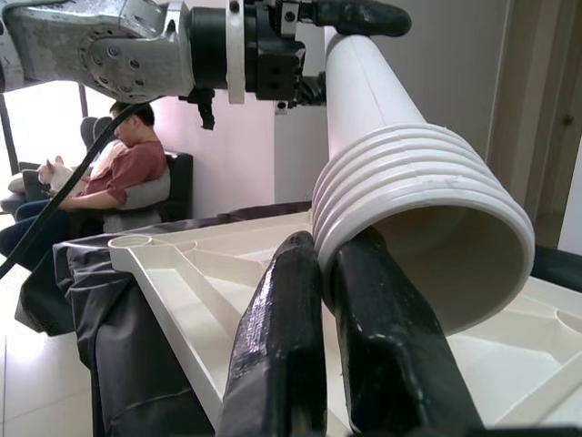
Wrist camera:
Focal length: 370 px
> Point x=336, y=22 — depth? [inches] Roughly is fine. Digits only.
9
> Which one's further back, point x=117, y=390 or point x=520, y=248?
point x=117, y=390
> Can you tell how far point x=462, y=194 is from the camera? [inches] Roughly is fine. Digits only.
3
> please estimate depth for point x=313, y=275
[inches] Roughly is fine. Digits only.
3
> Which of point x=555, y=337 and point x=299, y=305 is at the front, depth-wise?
point x=299, y=305
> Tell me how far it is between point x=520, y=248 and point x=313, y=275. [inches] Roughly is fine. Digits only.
2
